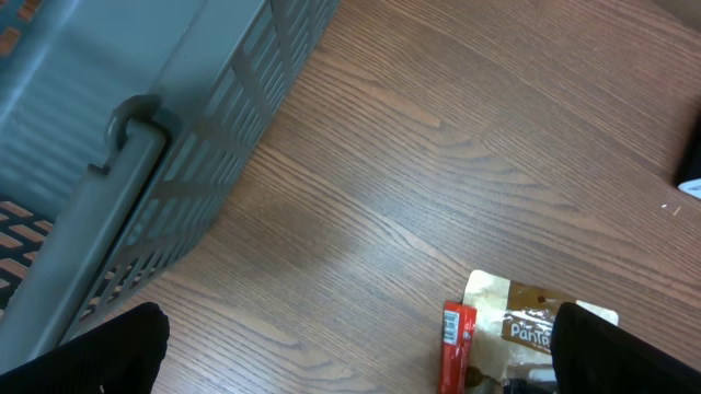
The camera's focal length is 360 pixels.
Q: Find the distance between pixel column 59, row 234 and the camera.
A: I'd estimate 10.1 cm.
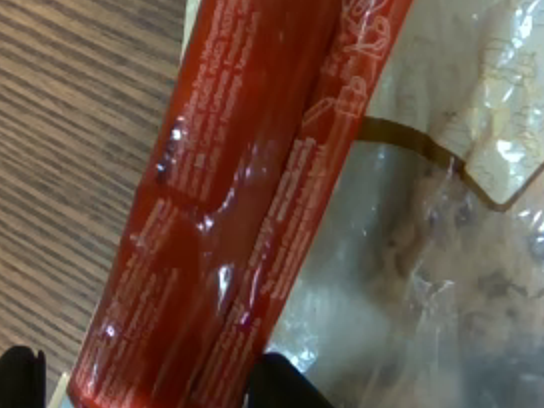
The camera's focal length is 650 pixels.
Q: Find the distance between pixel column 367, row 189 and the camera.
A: I'd estimate 10.8 cm.
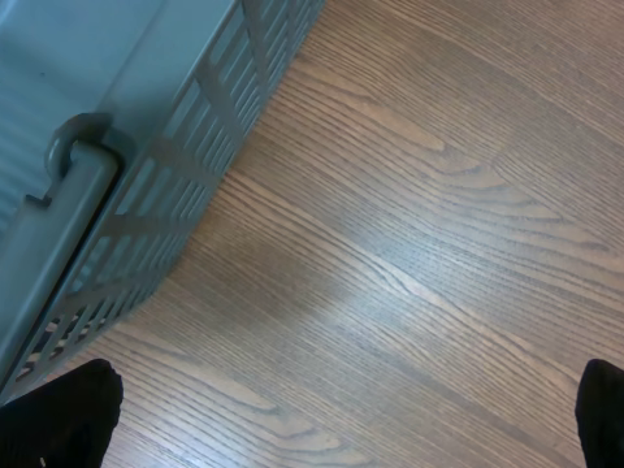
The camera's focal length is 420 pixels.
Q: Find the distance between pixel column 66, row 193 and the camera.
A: I'd estimate 10.7 cm.
